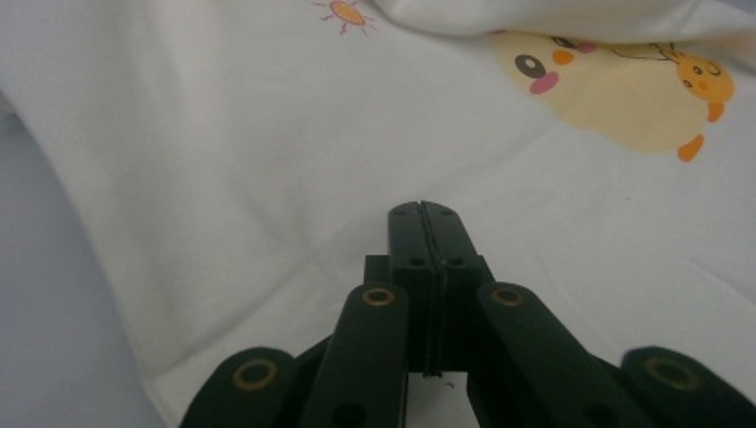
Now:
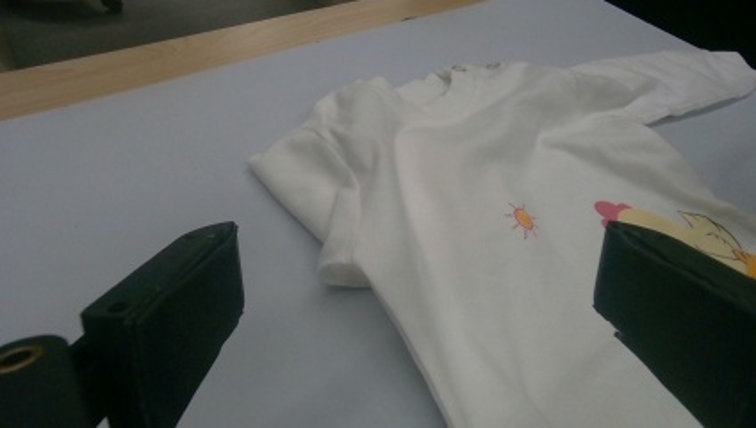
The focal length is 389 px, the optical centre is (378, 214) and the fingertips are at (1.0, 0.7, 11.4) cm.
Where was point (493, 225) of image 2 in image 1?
[289, 12]
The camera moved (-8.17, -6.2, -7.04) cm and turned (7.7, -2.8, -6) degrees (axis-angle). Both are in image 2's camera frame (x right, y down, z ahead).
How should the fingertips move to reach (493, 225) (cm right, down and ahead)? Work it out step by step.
Match in image 1: (289, 12)
Lens distortion: small
With the camera's turn undone = (289, 12) rotated by (-7.7, 2.8, 6) degrees = (331, 69)
Parallax in x = 331 - 493 = -162 px
Pixels from centre = 331 - 378 = -47 px
Depth = (focal length × move right - pixels from centre × move ahead) / parallax = (389 × (-8.17) - (-47) × (-7.04)) / (-162) = (-3178.13 - 330.88) / (-162) = -3509.01 / (-162) = 21.7 cm
Right of the camera = (x - centre x) × depth / focal length = (493 - 378) × 21.7 / 389 = 6.4 cm
Down from the camera = (y - centre y) × depth / focal length = (225 - 214) × 21.7 / 389 = 0.6 cm
From the fingertips = (right, down, depth) - fingertips = (6.4, 0.6, 21.7) - (1.0, 0.7, 11.4) = (5.4, -0.1, 10.3) cm
Between the fingers? no
